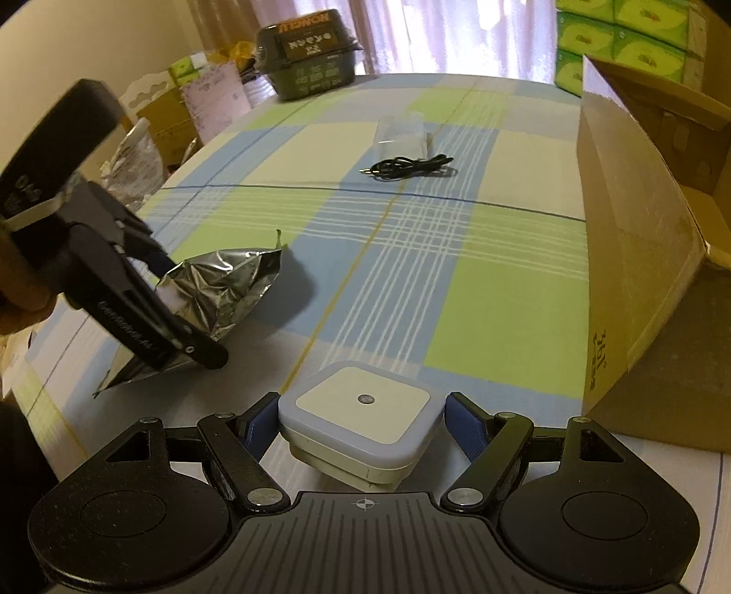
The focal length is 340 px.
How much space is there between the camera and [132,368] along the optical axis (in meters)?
0.18

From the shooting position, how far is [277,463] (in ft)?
0.58

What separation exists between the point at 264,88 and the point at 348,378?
1.64 metres

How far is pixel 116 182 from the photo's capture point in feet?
2.96

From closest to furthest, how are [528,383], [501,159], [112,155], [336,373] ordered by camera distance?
1. [336,373]
2. [528,383]
3. [501,159]
4. [112,155]

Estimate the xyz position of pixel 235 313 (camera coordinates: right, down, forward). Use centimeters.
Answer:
(-8.8, -0.2, 22.4)

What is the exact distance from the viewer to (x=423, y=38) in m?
1.11

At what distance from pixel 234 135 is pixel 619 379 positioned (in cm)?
64.3

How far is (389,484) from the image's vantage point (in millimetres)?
102

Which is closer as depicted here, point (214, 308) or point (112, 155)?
point (214, 308)

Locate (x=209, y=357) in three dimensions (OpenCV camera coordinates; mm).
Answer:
(-101, 27, 205)

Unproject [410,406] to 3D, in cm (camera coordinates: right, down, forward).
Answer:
(1.6, 3.2, 11.8)

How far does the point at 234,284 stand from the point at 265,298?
4.4cm

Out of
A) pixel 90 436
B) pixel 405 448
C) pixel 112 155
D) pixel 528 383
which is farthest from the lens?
pixel 112 155

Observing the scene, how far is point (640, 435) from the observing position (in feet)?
0.45

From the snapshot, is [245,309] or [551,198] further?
[551,198]

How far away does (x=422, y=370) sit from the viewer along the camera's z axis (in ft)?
0.66

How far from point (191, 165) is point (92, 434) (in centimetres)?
45.9

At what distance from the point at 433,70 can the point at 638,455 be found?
1.63 metres

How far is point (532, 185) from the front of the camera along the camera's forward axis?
0.29 metres

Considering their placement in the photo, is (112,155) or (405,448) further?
(112,155)

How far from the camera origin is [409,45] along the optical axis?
114.7 centimetres

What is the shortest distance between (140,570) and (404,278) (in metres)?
0.23
